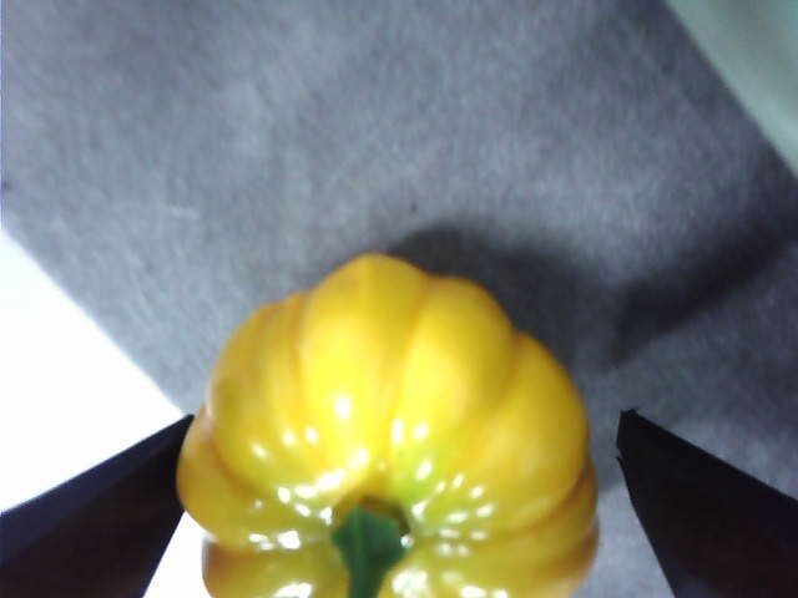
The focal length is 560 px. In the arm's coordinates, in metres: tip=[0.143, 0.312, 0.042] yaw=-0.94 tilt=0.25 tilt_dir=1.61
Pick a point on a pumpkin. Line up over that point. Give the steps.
Pumpkin: pixel (388, 425)
Going straight down, the gripper lands at: (413, 432)
Offset right in the image ~ 0.003 m
Offset up in the image ~ 0.018 m
Image right, in the arm's axes = (cos(yaw), sin(yaw)) = (cos(-0.94), sin(-0.94)) = (0.590, -0.808)
Image up, in the arm's axes = (-sin(yaw), cos(yaw)) = (0.808, 0.590)
Move = offset right * image right + offset up * image up = 0.003 * (0.590, -0.808) + 0.018 * (0.808, 0.590) = (0.016, 0.008) m
New position = tip + move = (0.143, 0.312) + (0.016, 0.008) = (0.159, 0.320) m
Length of the move = sqrt(0.016**2 + 0.008**2) = 0.018 m
Lined up before moving (within 0.02 m)? 0.018 < 0.02, so yes
